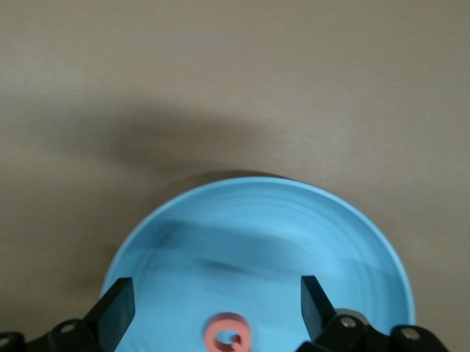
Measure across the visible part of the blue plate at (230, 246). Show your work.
Real size ≈ 17.6 cm
Edges: (111, 264), (401, 264)
Size in pixels = 401 - 111 = 290 px
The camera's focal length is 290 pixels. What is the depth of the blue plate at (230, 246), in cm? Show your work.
Distance = focal length · real size / size in pixels = 290 · 17.6 / 290 = 17.6 cm
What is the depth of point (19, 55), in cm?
18.1
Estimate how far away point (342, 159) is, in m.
0.19
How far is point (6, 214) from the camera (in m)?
0.19
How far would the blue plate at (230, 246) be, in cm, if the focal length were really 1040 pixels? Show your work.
Distance = focal length · real size / size in pixels = 1040 · 17.6 / 290 = 63.1 cm
